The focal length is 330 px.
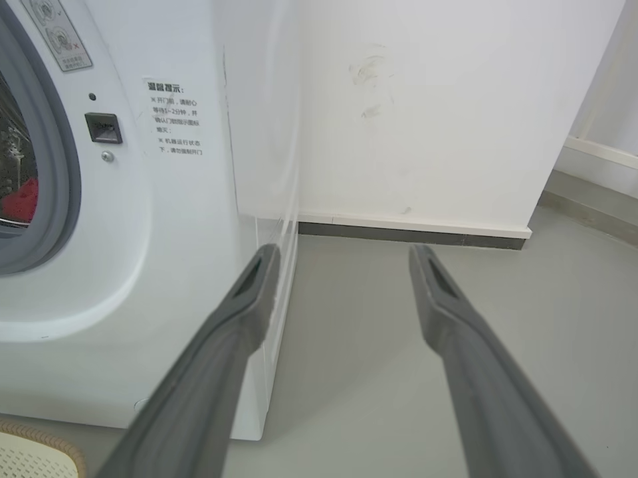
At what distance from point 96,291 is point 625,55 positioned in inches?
63.89

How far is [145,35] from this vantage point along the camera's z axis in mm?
199

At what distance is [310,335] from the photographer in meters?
0.703

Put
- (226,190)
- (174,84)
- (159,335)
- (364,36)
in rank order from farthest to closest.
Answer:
(364,36) > (159,335) > (226,190) > (174,84)

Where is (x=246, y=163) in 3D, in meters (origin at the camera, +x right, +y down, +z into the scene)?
(-0.062, -0.066, 0.288)

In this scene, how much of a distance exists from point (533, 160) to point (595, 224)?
1.697 ft

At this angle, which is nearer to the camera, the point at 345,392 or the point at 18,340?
the point at 18,340

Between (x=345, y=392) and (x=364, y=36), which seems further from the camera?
(x=364, y=36)

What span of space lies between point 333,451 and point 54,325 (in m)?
0.423

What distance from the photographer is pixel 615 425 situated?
1.756 ft

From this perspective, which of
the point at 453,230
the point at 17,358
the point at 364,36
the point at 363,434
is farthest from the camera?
the point at 453,230

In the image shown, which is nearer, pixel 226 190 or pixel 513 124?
pixel 226 190

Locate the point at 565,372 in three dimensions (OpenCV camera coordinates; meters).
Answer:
(0.500, 0.273, 0.625)

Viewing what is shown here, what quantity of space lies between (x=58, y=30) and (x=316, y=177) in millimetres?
714

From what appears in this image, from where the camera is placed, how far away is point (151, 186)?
25.9 centimetres

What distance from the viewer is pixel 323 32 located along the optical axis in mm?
716

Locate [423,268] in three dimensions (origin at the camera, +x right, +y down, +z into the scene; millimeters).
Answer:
(32, 9, 98)

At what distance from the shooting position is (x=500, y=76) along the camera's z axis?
0.722 meters

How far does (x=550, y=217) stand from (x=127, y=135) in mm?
1333

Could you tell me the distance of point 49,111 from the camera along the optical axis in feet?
0.817

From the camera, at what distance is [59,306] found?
37.7 cm

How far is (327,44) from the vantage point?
2.385 ft

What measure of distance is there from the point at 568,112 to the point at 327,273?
71.8cm
